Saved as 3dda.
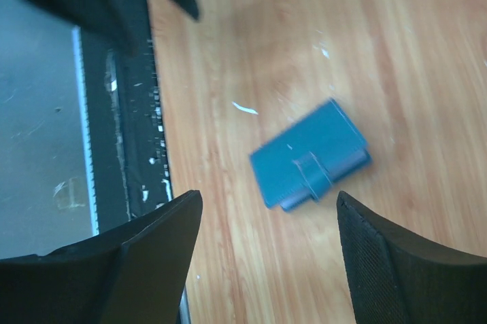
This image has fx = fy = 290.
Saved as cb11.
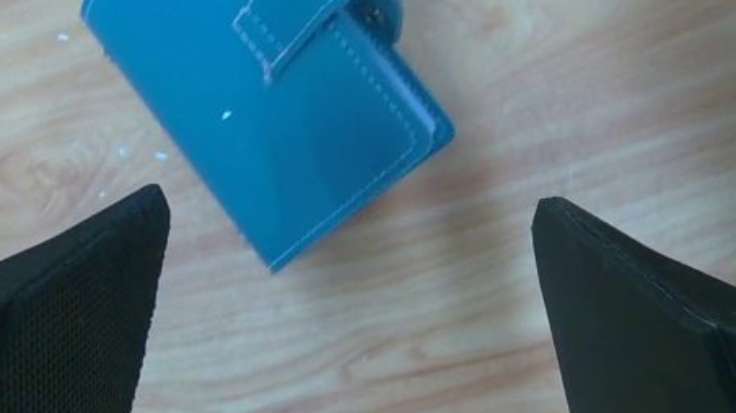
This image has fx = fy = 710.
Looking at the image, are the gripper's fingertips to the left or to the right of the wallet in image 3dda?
left
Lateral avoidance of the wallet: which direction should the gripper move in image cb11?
right
